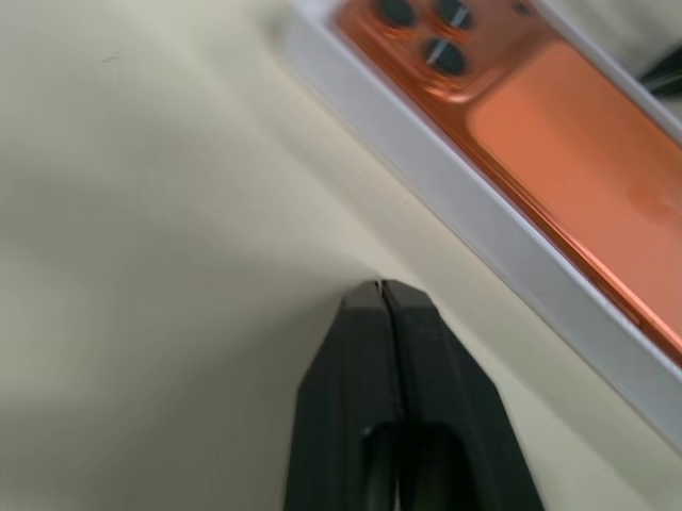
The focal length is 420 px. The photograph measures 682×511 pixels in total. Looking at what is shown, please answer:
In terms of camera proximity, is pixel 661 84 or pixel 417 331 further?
pixel 661 84

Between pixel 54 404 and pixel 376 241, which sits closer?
pixel 54 404

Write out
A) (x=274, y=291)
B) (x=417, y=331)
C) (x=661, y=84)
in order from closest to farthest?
(x=417, y=331), (x=274, y=291), (x=661, y=84)

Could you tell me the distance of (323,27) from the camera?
0.099 m

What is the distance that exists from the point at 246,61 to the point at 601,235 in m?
0.101

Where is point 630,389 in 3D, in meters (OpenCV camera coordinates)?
(0.076, 0.035, 0.109)

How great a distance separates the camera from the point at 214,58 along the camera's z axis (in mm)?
108

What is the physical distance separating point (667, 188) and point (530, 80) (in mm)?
47

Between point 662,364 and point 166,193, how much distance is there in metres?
0.123

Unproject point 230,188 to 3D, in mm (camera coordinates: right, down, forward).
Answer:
(-26, -16, 99)

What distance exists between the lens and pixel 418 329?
2.78 inches

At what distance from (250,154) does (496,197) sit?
6.0cm

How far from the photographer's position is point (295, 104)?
0.110 m

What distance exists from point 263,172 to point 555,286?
77 mm

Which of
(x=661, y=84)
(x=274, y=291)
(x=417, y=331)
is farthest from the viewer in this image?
(x=661, y=84)

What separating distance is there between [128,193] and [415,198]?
7.0cm

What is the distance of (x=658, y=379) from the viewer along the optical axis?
0.102 meters

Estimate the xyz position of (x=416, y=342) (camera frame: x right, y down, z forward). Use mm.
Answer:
(12, 14, 67)

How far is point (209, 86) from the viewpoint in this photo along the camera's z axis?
0.344 ft

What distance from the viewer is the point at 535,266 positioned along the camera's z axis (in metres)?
0.103

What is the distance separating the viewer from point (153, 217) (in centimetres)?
9.3

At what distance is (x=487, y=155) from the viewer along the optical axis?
101 mm
